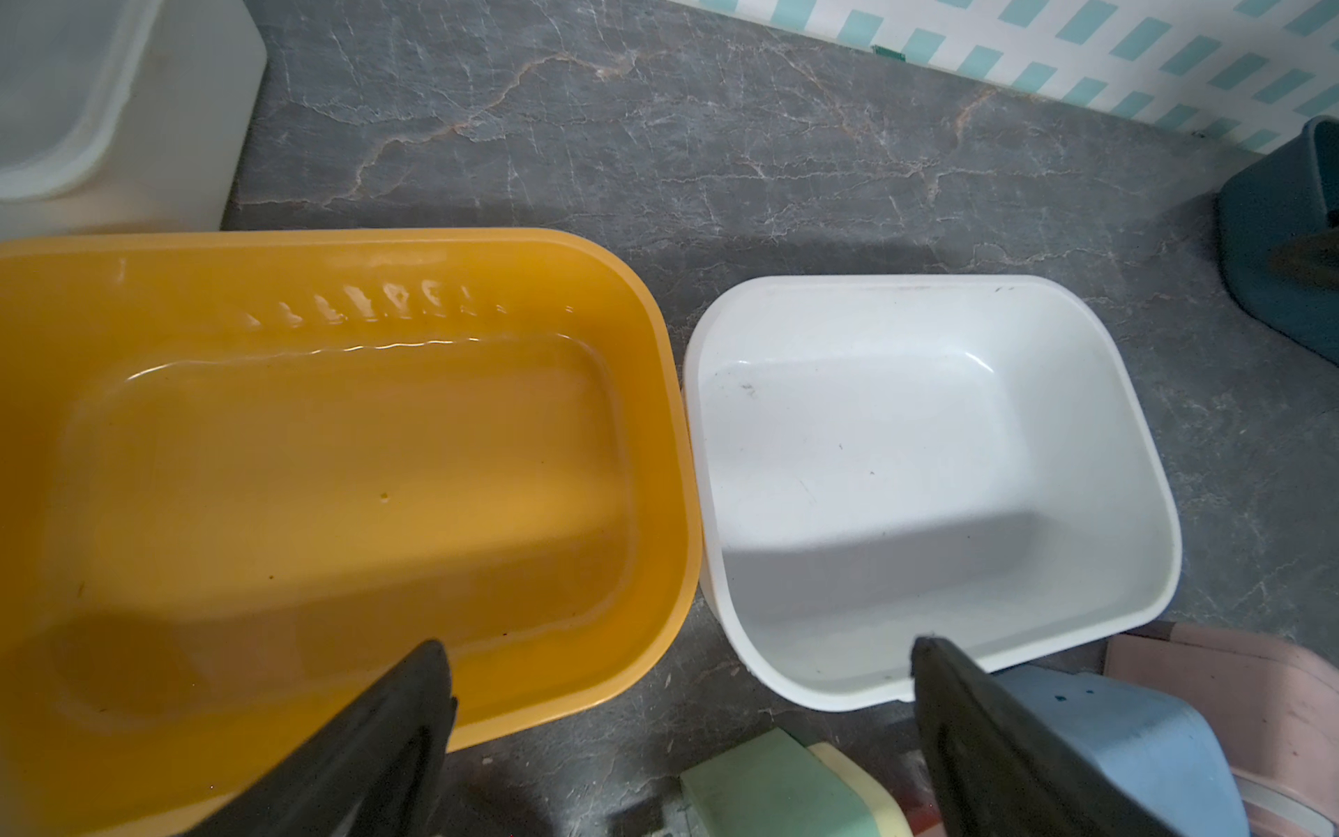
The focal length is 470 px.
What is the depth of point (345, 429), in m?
0.21
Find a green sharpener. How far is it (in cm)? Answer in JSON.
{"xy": [767, 791], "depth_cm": 17.0}
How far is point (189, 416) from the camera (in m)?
0.20
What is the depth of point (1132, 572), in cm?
25.1
